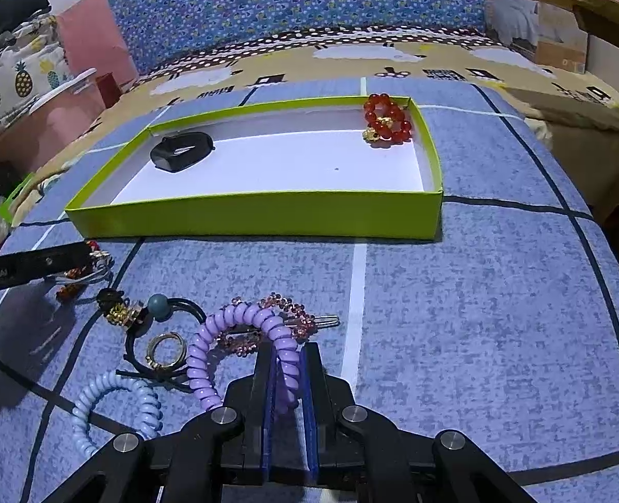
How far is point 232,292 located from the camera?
0.544ft

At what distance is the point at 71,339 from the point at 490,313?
9.43 inches

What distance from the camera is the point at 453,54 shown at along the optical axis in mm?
796

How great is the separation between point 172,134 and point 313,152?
0.547ft

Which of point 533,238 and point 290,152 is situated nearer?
point 533,238

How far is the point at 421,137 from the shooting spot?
22.0cm

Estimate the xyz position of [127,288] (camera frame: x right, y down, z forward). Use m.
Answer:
(-0.115, 0.022, 0.178)

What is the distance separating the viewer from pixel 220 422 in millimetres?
69

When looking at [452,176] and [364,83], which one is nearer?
[452,176]

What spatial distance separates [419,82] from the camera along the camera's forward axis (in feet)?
1.198

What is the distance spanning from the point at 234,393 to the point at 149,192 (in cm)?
23.2

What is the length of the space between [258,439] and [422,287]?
0.373 feet

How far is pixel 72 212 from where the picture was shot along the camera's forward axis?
0.669 ft

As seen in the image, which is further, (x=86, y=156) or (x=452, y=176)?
(x=86, y=156)

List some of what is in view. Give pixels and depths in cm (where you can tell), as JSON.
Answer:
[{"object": "gold ring", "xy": [164, 343]}, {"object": "pale blue spiral tie", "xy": [117, 404]}, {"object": "teal bead", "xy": [158, 306], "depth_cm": 15.6}, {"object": "purple spiral hair tie", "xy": [236, 335]}, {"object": "green tray", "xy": [256, 224], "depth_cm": 18.4}, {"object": "pink beaded clip", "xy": [282, 311], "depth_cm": 14.2}]

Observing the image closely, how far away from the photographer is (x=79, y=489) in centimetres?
3.8

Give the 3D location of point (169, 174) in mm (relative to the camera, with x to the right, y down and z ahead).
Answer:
(-131, -75, 274)

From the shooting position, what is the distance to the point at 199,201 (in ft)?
0.581
